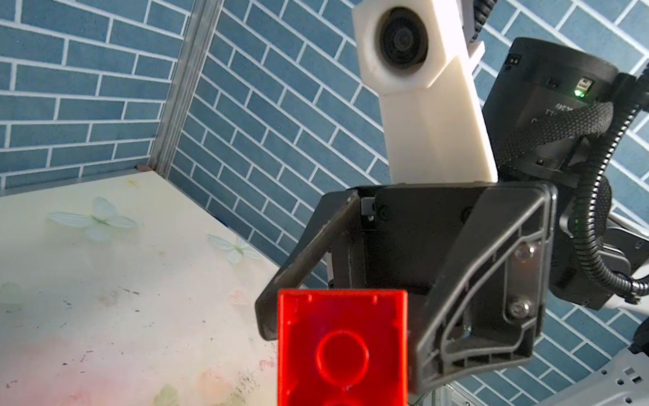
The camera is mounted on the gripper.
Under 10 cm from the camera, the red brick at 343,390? yep
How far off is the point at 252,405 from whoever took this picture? It's 42.3 cm away.
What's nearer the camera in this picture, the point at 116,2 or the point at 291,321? The nearer one is the point at 291,321.
